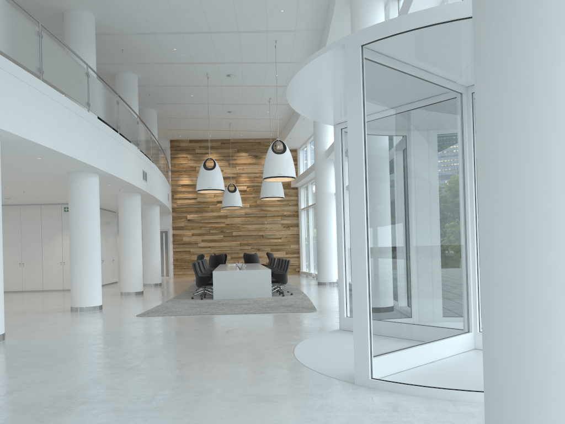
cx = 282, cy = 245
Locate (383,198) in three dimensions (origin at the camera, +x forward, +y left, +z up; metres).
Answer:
(4.25, -0.88, 0.41)

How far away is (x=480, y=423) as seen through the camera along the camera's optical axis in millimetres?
3413

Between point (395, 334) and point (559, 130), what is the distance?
250cm

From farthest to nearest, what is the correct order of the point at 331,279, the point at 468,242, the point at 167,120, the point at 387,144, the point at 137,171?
the point at 167,120 > the point at 331,279 > the point at 137,171 > the point at 387,144 > the point at 468,242

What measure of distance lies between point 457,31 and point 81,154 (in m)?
7.85

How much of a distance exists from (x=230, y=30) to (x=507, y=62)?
1114 cm

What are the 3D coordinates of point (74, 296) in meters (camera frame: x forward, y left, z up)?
(10.82, 4.59, -1.12)

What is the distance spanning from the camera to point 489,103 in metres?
2.25

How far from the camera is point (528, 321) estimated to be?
2103mm

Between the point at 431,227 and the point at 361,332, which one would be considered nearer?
the point at 431,227

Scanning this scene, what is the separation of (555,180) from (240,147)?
887 inches

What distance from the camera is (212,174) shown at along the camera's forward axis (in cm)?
1475

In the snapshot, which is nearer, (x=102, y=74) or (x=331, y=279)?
(x=102, y=74)

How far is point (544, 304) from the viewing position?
2062mm

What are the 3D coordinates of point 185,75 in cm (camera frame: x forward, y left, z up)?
(1513, 299, 525)

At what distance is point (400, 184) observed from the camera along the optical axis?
4.16 m

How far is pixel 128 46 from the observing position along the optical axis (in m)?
12.9

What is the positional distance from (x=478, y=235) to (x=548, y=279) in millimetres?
1888

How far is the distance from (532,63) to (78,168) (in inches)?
392

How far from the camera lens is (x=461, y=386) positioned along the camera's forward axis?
3927 mm

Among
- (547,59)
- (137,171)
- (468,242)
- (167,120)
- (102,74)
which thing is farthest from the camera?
(167,120)

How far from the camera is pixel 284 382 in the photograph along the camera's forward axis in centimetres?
459

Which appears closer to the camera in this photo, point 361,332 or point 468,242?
point 468,242
